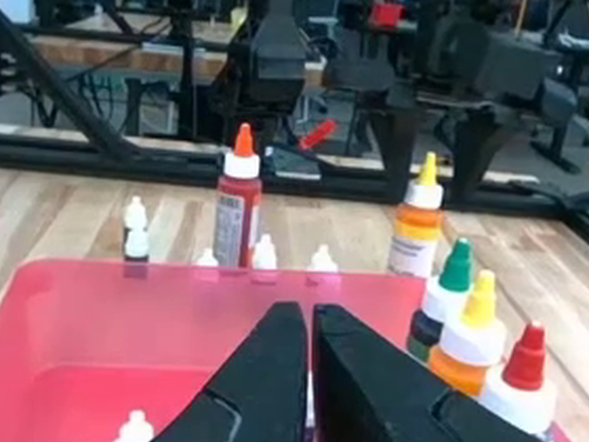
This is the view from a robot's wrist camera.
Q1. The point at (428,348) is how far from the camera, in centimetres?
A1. 34.5 centimetres

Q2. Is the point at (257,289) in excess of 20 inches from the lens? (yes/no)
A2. No

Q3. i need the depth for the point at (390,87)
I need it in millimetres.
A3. 474 millimetres

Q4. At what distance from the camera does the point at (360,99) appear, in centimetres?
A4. 48.5 centimetres

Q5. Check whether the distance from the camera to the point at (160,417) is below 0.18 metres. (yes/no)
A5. No

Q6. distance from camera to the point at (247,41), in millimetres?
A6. 692 millimetres

